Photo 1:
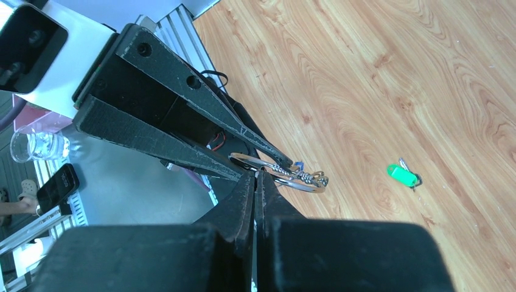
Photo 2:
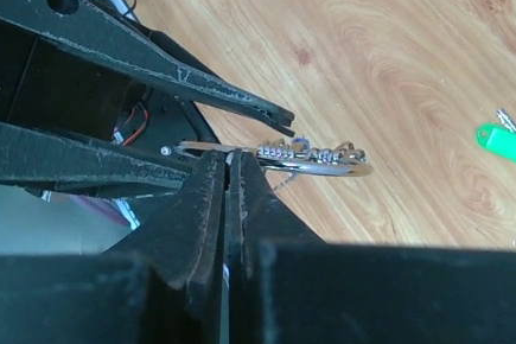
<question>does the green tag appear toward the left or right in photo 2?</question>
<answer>right</answer>
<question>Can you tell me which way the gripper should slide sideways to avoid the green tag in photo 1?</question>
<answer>left</answer>
